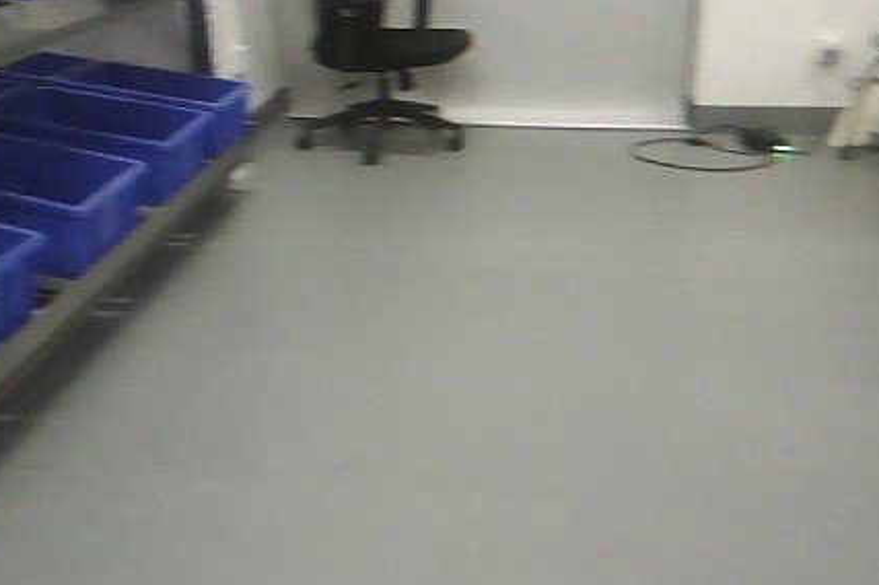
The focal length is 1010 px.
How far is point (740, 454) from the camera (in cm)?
178.3
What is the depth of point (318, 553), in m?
1.586
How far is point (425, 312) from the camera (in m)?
2.498
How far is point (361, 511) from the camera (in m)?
1.703
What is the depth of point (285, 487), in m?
1.751
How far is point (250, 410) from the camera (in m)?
2.021
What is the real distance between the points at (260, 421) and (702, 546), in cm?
86.6
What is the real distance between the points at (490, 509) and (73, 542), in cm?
67.3
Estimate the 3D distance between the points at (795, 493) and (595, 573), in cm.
39.9
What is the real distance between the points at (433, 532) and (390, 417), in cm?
36.3
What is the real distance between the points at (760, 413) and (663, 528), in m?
0.418
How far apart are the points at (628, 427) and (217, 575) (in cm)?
79.5
